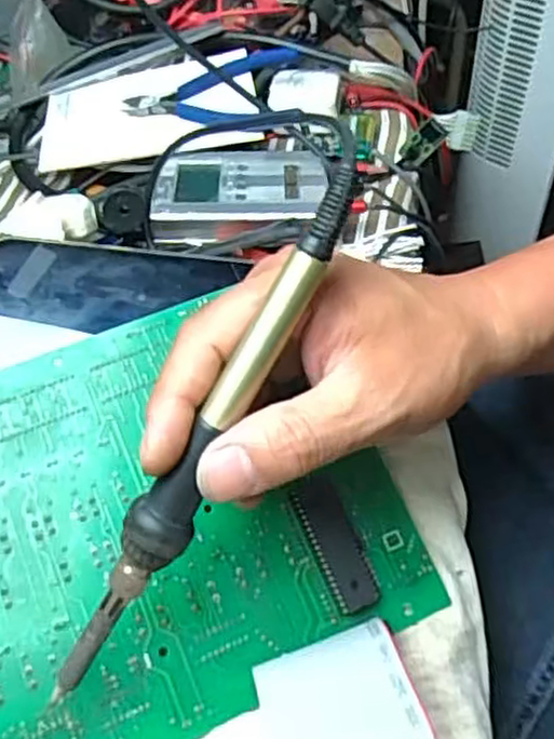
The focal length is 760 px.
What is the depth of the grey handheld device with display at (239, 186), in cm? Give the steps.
Edges: (153, 186), (328, 186)
Actual size ~ 10.5 cm
Apparent size = 328 - 153 = 175 px
Distance = focal length * actual size / apparent size = 760 * 10.5 / 175 = 45.6 cm
